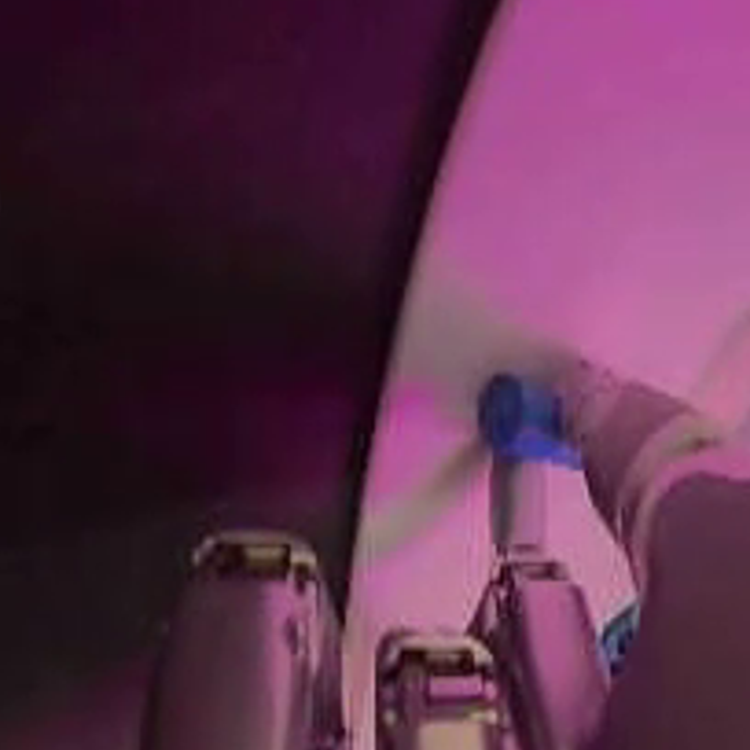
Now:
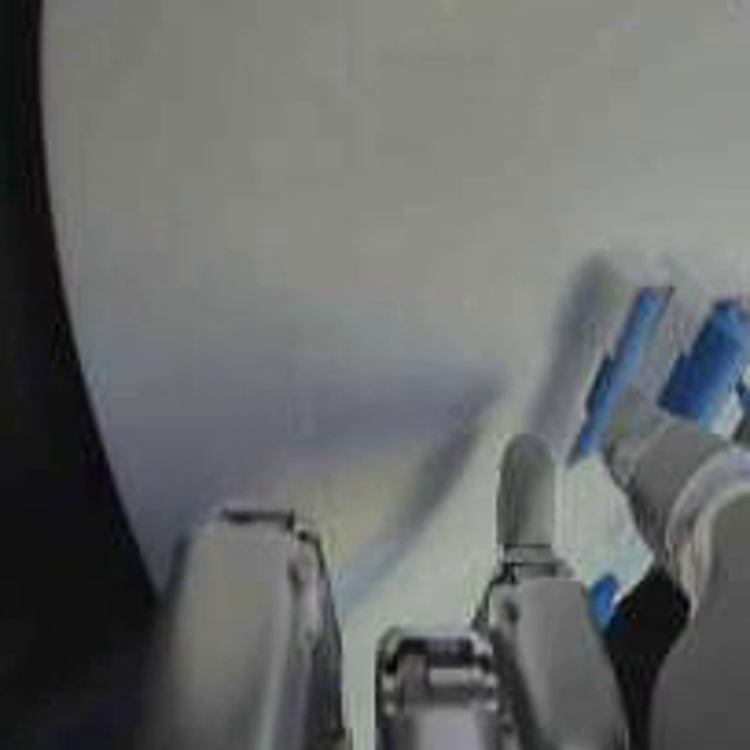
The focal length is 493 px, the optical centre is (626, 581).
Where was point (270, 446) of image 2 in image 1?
[507, 340]
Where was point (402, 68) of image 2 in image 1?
[704, 107]
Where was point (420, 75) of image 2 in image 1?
[712, 117]
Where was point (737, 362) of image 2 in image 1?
out of view
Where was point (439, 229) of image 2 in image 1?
[679, 231]
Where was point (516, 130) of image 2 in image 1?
[749, 181]
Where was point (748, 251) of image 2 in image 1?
out of view
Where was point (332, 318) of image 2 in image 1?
[591, 262]
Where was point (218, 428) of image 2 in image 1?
[482, 305]
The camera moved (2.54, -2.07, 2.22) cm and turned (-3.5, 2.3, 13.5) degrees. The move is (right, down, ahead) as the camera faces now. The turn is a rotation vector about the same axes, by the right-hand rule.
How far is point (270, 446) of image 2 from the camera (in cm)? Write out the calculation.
Same point in image 1: (507, 340)
Lens distortion: too large to triangulate
Depth ≈ 7.5 cm
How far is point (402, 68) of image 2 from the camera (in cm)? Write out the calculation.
Same point in image 1: (704, 107)
Lens distortion: too large to triangulate
Depth ≈ 5.1 cm
